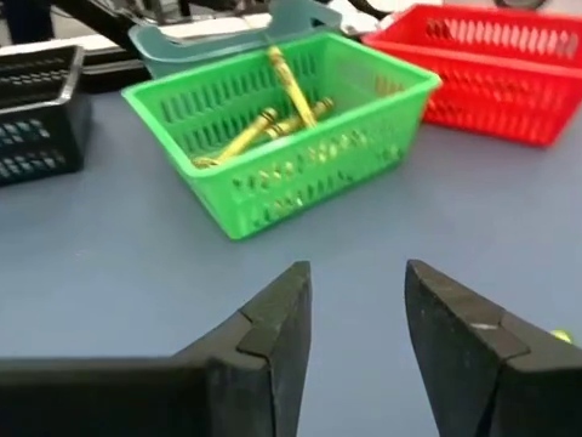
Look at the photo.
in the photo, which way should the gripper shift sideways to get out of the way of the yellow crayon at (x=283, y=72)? Right.
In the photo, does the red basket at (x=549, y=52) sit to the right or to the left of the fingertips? Right.
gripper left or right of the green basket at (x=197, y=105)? Right.
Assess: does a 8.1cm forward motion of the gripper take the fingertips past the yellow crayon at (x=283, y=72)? No.
